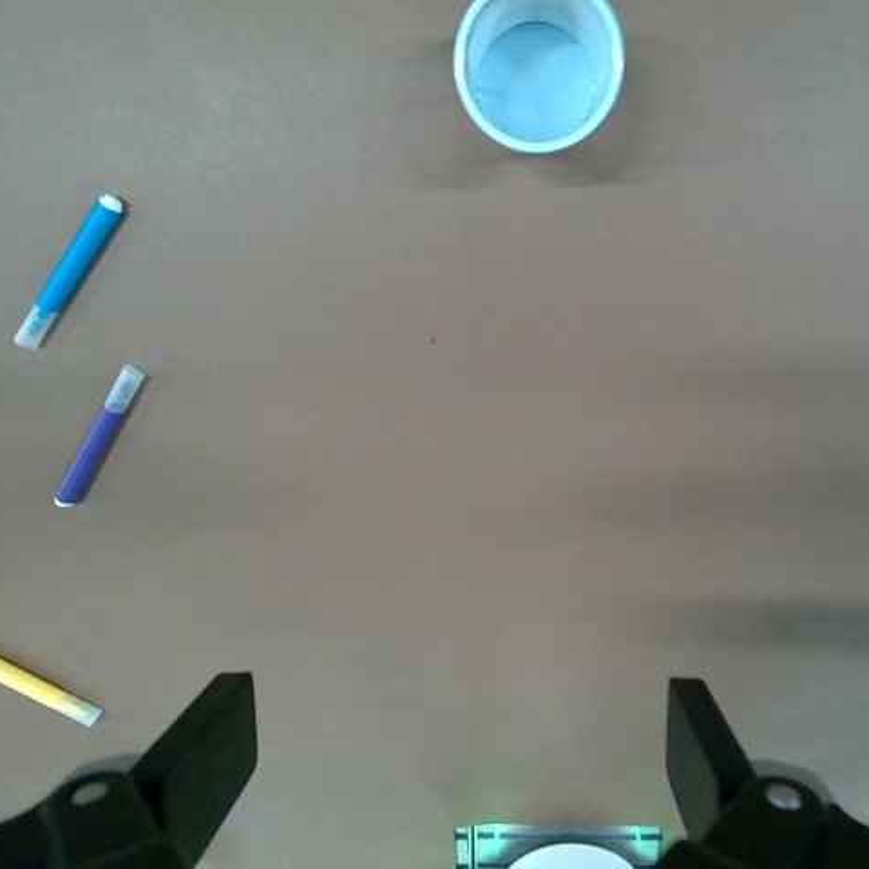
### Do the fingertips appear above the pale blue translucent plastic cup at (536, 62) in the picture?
no

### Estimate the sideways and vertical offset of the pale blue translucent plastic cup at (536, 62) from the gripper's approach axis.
right 2.8 centimeters / up 26.9 centimeters

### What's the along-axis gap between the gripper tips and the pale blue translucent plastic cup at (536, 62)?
32.4 centimeters

